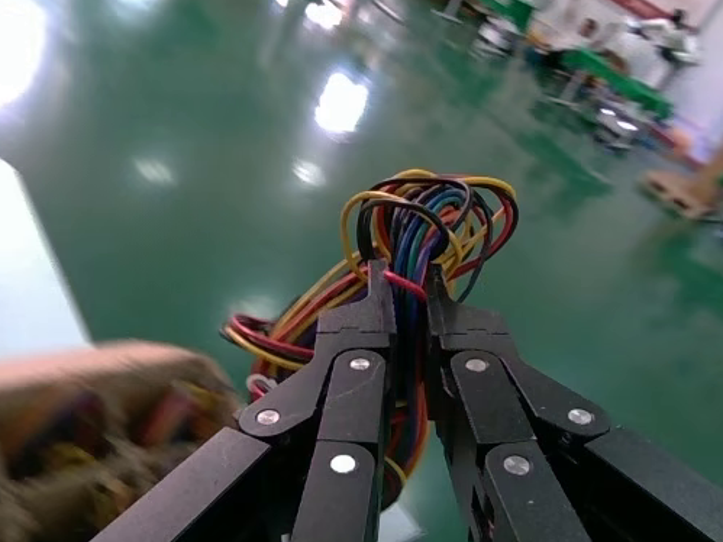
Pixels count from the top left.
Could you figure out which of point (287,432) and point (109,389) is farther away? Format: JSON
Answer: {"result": "point (109,389)"}
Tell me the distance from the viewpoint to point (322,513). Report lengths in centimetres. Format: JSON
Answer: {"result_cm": 7.9}
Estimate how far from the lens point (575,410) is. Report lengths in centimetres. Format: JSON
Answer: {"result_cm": 10.1}
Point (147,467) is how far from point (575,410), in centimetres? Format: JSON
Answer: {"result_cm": 45.7}
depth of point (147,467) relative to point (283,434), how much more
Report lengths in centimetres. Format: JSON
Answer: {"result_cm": 39.4}
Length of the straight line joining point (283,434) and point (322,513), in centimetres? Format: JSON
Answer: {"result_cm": 2.0}
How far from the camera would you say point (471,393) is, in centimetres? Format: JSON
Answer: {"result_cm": 10.5}
